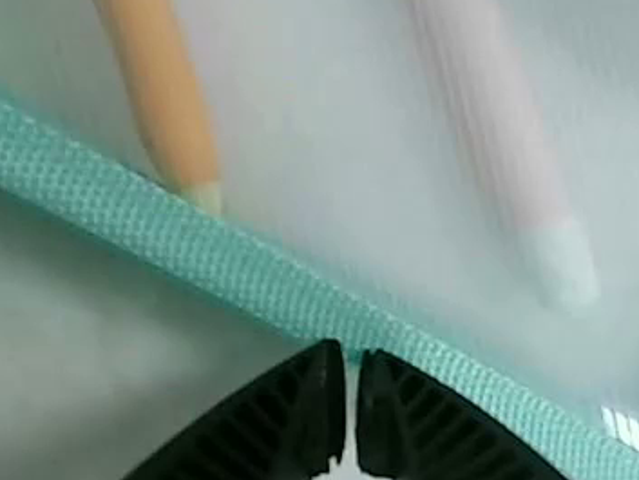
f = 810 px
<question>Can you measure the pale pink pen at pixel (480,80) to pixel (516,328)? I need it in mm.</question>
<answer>49</answer>
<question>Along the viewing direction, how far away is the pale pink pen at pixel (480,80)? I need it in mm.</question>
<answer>158</answer>
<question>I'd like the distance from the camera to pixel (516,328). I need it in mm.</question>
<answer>151</answer>
